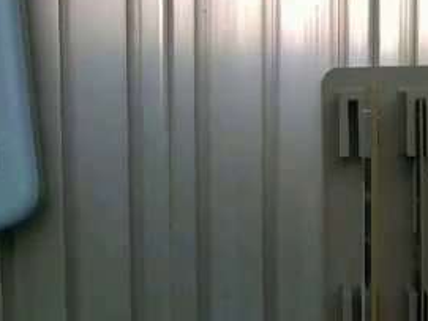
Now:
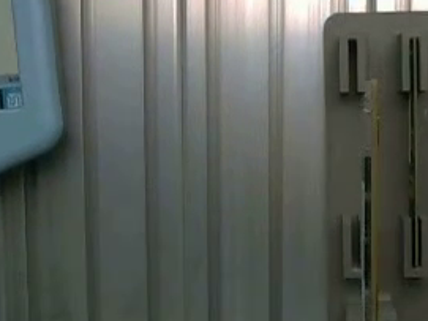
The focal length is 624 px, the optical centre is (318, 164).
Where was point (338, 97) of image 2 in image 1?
[338, 160]
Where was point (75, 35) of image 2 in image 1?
[53, 90]
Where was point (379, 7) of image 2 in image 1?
[382, 60]
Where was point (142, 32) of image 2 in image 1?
[126, 89]
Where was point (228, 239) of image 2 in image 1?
[219, 309]
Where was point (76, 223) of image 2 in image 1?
[56, 291]
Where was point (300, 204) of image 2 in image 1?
[297, 272]
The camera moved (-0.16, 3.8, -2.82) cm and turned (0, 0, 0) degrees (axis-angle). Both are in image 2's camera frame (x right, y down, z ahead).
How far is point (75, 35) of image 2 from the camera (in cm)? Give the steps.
Same point in image 1: (53, 90)
Lens distortion: small
Without the rotation = (53, 90) rotated by (0, 0, 0) degrees = (53, 90)
Shift in y = 90 - 35 = 55 px
Pixels from centre = 90 - 164 = -74 px
Depth = (focal length * move down - pixels from centre * move ahead) / shift = (624 * 3.8 - (-74) * (-2.82)) / 55 = (2371.2 - 208.68) / 55 = 2162.52 / 55 = 39.3 cm
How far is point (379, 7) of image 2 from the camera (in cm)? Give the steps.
Same point in image 1: (382, 60)
Lens distortion: small
Without the rotation = (382, 60) rotated by (0, 0, 0) degrees = (382, 60)
Shift in y = 60 - 7 = 53 px
Pixels from centre = 60 - 164 = -104 px
Depth = (focal length * move down - pixels from centre * move ahead) / shift = (624 * 3.8 - (-104) * (-2.82)) / 53 = (2371.2 - 293.28) / 53 = 2077.92 / 53 = 39.2 cm
